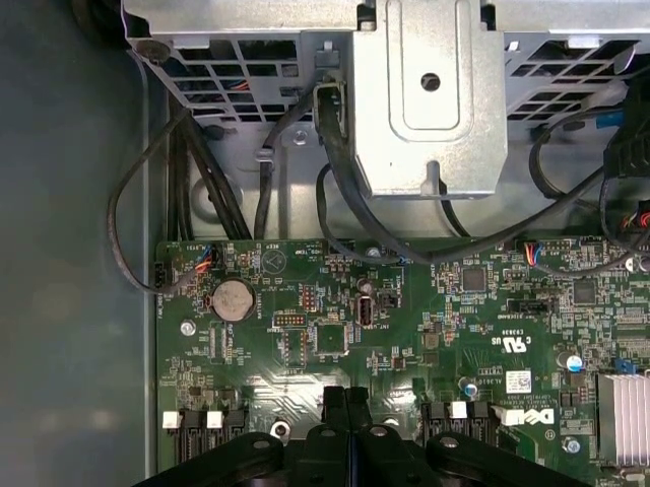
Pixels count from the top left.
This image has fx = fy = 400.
### Give an estimate of the distance between the surface at (37,354) and the surface at (568,108). No need to be exact. Tell me briefly.
They're about 24cm apart.

### The surface at (173,295) is how far from the camera? No need to be exact. Tell me briefly.
20cm.

### How far away does the surface at (82,440) sit from the point where this was shot? No need to be exact. Tell me briefly.
About 14cm from the camera.

### Answer this for the image: the surface at (320,347) closer to the camera than the surface at (37,354)?
No.

